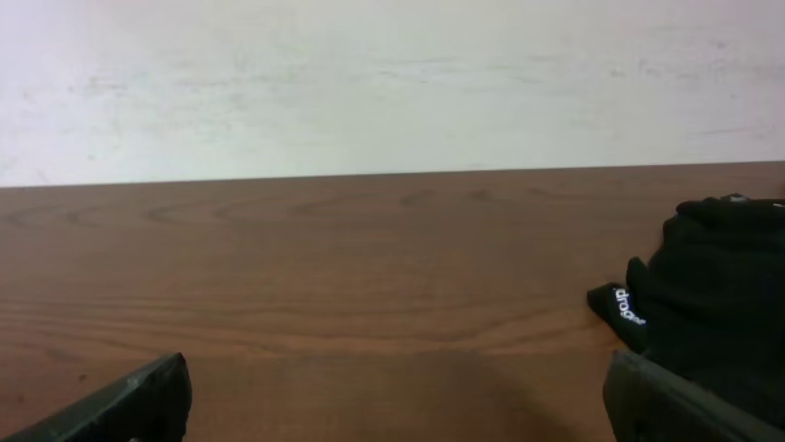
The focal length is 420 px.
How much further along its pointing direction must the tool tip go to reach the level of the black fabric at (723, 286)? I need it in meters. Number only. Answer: 0.194
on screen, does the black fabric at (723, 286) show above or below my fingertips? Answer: above
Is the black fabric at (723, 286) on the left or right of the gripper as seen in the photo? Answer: right
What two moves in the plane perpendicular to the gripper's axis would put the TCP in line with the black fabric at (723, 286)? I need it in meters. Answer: right: 0.242 / down: 0.093
